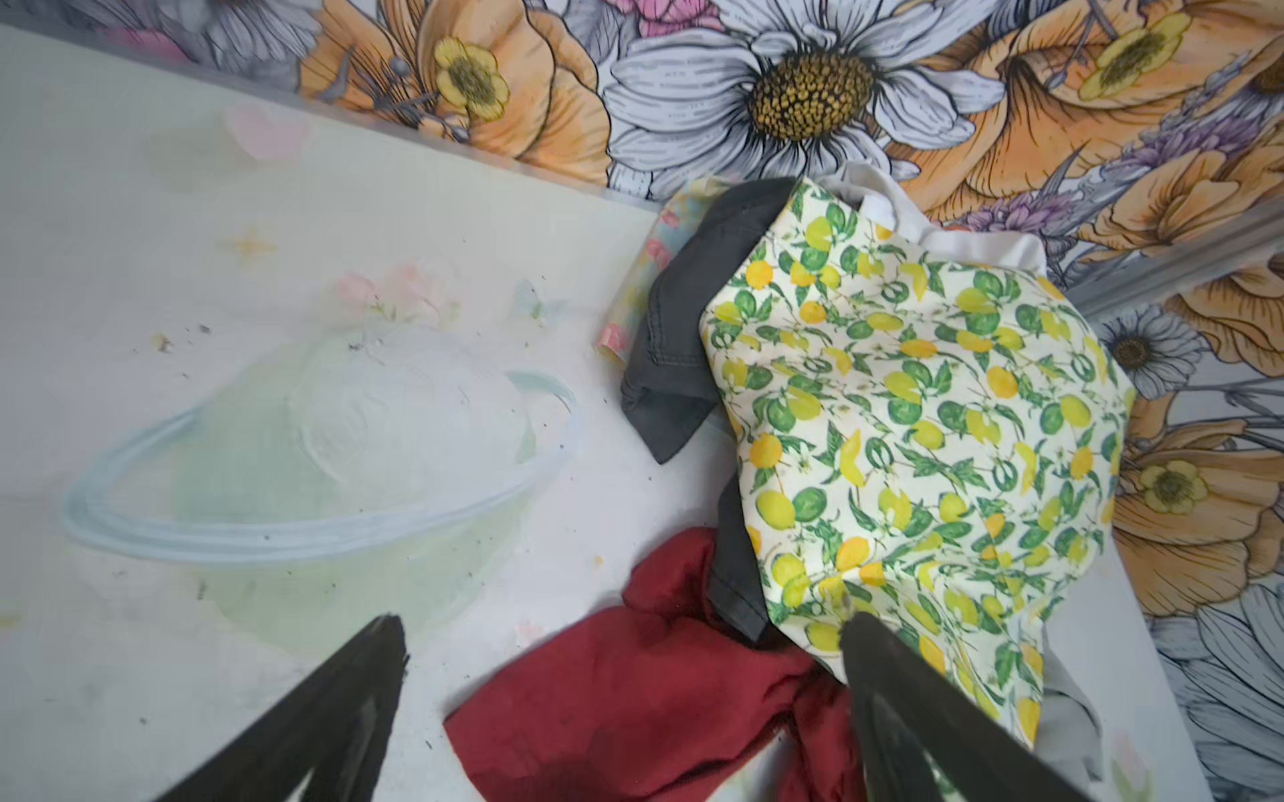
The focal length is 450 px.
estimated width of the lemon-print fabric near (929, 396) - 29.5 centimeters
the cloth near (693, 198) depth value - 46.3 centimeters
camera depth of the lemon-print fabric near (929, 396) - 30.1 centimeters
